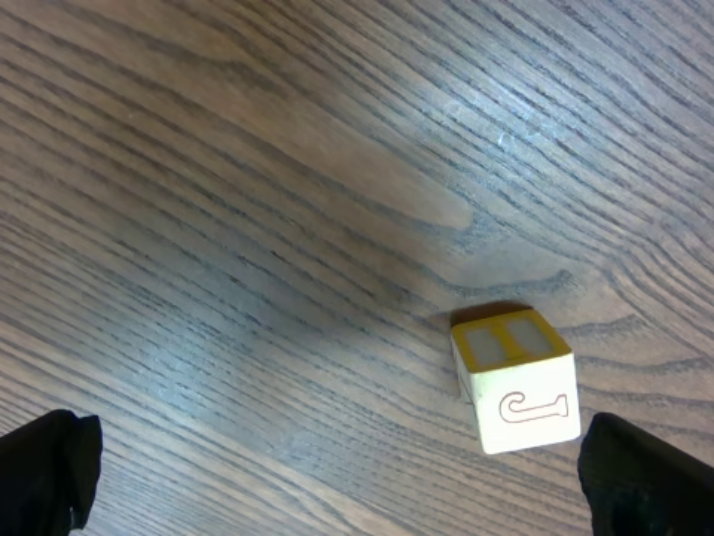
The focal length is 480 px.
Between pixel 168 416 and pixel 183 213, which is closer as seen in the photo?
pixel 183 213

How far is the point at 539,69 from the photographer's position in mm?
142

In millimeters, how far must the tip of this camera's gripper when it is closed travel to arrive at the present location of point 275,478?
113

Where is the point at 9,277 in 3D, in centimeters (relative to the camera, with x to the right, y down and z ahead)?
(-12.1, 0.3, 15.9)

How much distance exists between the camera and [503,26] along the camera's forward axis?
138 mm

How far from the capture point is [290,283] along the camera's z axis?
0.163 m

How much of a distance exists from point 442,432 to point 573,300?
2.67 inches

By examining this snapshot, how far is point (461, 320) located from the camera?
0.169 metres

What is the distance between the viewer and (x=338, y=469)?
0.191 metres

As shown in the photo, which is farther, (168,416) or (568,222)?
(168,416)

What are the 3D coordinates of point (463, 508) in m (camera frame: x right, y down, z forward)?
(0.043, 0.098, 0.200)

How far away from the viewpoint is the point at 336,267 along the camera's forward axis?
16.1 cm

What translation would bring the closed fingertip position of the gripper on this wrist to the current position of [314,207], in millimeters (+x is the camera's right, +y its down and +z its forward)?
(-6, -53, 59)

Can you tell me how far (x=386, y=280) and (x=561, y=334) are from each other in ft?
0.211

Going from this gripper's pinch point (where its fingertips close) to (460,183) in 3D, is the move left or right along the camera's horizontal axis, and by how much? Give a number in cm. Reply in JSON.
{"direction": "right", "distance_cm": 4.0}

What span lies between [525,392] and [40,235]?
0.162 m

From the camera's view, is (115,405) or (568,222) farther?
(115,405)

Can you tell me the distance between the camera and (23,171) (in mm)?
147

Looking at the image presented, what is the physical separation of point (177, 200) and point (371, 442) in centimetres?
11.5

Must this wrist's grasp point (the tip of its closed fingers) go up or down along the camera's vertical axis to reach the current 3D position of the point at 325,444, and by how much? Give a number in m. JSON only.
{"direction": "down", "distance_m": 0.035}

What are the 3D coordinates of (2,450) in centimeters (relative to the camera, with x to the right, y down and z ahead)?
(-5.8, 3.0, 7.4)

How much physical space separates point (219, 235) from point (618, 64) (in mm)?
129

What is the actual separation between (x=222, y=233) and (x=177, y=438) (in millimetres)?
87

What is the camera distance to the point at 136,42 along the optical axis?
0.444 ft

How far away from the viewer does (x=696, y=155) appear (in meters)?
0.152
